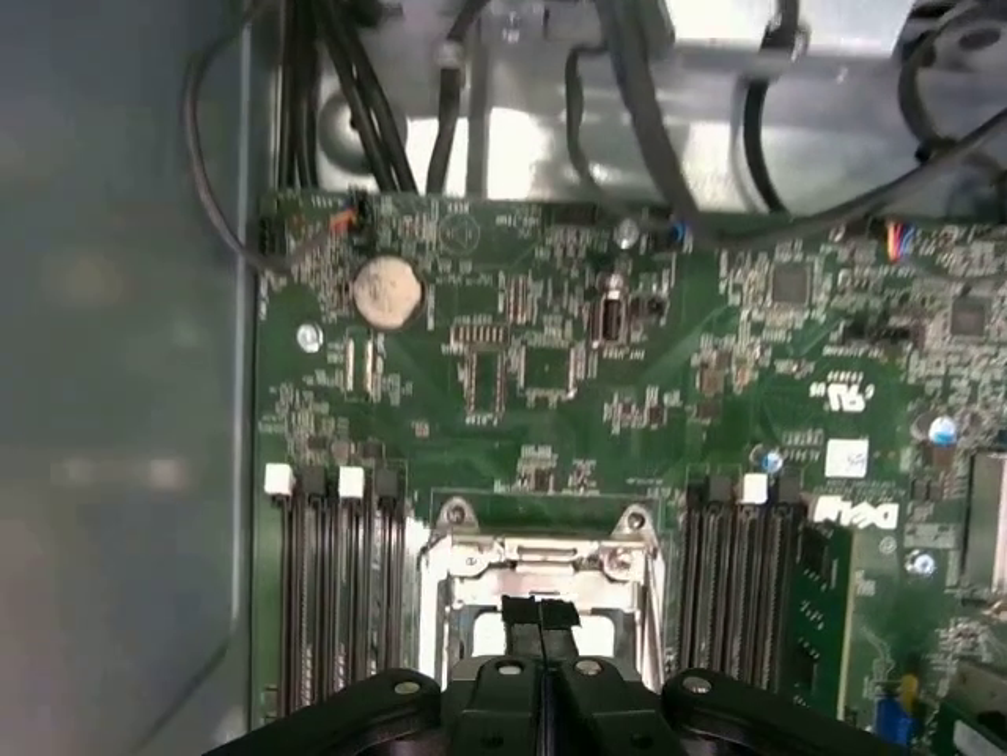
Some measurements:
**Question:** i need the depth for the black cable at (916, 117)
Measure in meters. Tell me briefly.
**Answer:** Somewhere near 0.181 m.

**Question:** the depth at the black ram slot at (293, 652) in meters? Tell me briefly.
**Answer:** Looks like 0.194 m.

